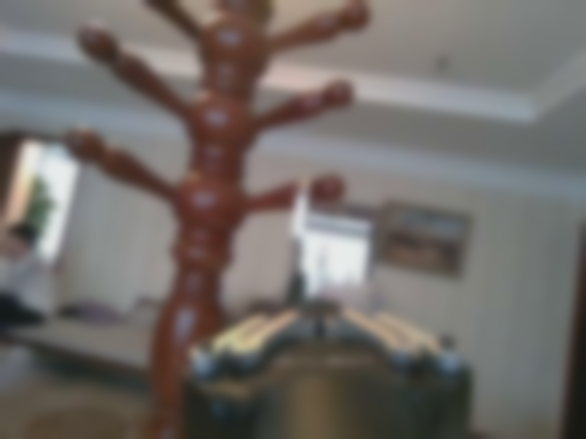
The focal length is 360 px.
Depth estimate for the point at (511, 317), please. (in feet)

10.5ft from the camera.

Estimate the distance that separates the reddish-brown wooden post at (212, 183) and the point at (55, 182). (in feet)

Around 14.2ft.

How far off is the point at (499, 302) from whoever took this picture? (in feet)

Roughly 10.6ft from the viewpoint.

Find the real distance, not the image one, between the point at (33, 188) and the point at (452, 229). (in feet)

I get 14.3ft.

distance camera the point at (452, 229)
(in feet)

Its depth is about 11.0ft.

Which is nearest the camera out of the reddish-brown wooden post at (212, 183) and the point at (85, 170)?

The reddish-brown wooden post at (212, 183) sits closer.

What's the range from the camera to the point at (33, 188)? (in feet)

It's roughly 12.7ft from the lens.

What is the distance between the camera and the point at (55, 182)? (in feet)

12.7ft from the camera.

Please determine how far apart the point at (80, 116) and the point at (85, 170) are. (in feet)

2.0ft or so.

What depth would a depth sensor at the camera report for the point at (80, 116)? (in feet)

I'd say 12.5ft.

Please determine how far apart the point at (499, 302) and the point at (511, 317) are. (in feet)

~0.5ft

